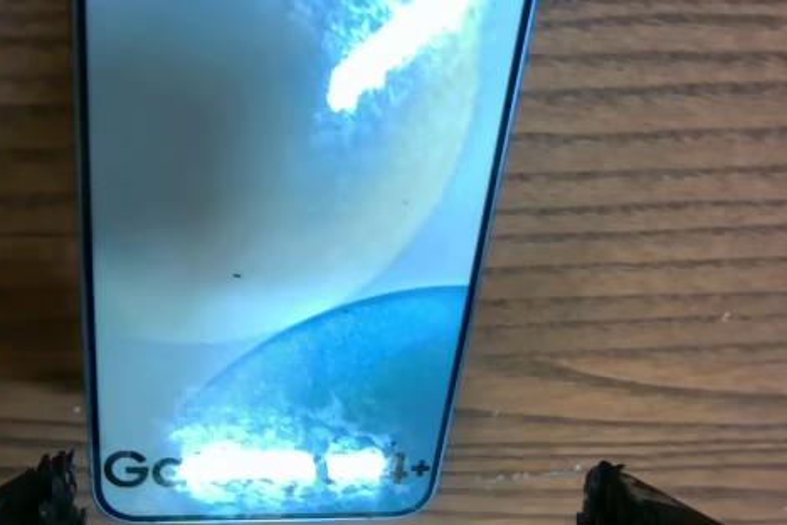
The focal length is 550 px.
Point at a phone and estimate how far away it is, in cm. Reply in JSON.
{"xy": [295, 120], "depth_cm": 9.0}
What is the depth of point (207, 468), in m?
0.11
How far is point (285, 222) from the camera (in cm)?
9.6
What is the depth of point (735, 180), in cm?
12.2
